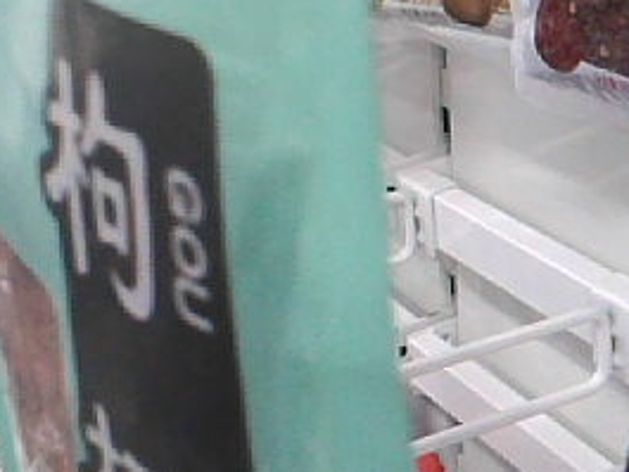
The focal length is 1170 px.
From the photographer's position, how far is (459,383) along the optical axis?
608 mm

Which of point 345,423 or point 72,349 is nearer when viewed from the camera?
point 345,423

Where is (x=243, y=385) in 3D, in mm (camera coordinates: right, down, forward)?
(-6, 12, 95)

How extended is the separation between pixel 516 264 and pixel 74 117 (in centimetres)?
43.3

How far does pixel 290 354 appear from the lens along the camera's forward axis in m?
0.09

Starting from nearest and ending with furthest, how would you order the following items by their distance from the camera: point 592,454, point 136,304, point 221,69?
point 221,69, point 136,304, point 592,454

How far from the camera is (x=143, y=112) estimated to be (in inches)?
3.67

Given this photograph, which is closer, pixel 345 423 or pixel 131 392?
pixel 345 423

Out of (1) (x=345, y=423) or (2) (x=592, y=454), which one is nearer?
(1) (x=345, y=423)

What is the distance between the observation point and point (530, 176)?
53.5cm

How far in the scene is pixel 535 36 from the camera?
40.3 centimetres

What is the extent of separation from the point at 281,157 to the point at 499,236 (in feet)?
1.50

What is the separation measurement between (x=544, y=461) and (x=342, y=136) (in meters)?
0.51

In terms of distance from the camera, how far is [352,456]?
0.09m

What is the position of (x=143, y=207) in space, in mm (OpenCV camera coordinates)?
(-14, -2, 98)

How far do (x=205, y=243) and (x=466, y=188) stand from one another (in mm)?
500

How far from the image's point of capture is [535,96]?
1.387ft

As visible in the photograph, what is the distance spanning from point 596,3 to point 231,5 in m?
0.31

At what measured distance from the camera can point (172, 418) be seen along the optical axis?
0.346 ft

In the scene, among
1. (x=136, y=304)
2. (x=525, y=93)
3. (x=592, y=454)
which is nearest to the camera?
(x=136, y=304)

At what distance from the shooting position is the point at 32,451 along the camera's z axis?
15.0 cm

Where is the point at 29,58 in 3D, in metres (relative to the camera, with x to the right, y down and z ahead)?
(-0.027, -0.017, 0.112)
